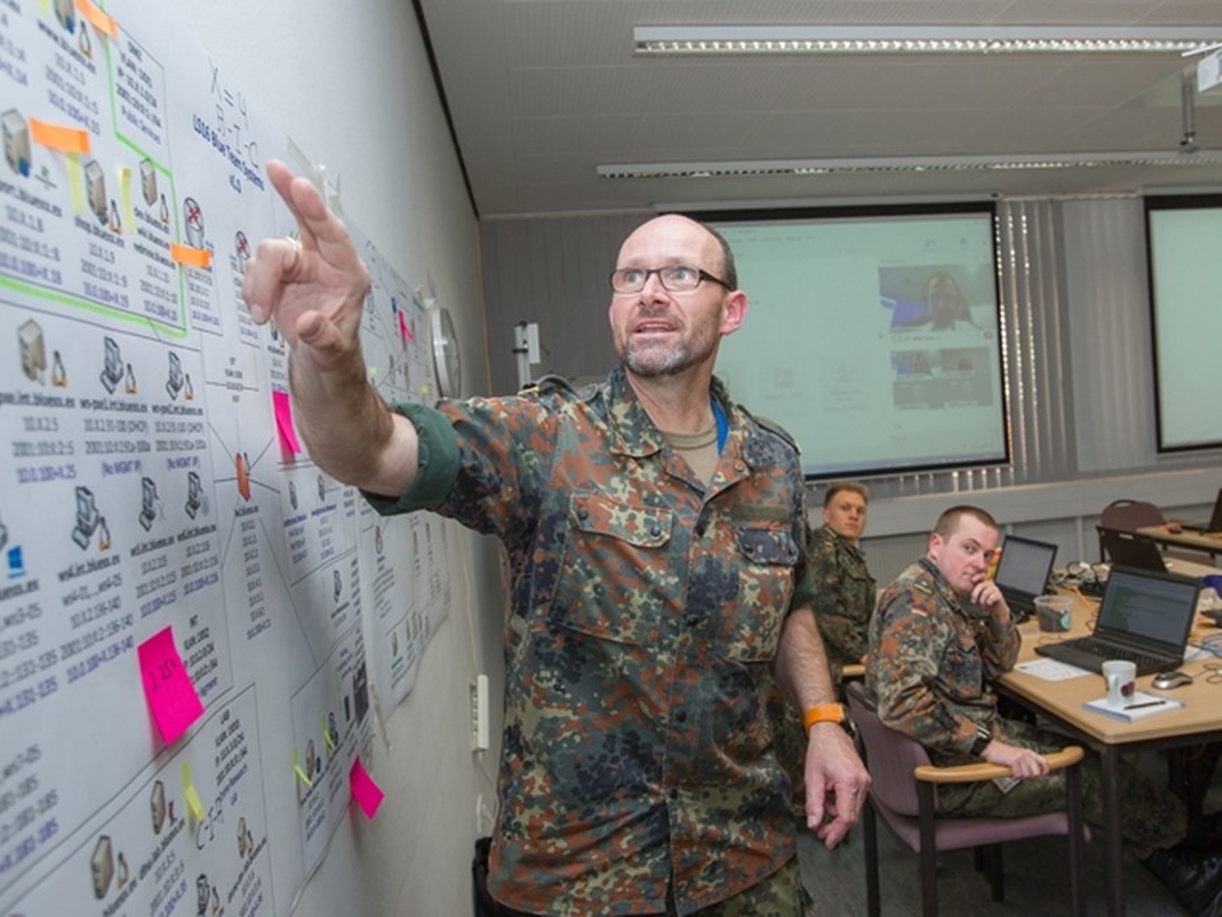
Q: Is the eyeglasses at (665, 276) or the document on table at (1051, 669) the nearer one?
A: the eyeglasses
Q: How long would the black laptop at (1135, 623) be if I held it up to a ruler? Don't use digits.
A: forty-one centimetres
Q: real length of the eyeglasses at (665, 276)? Don't use digits.
A: fifteen centimetres
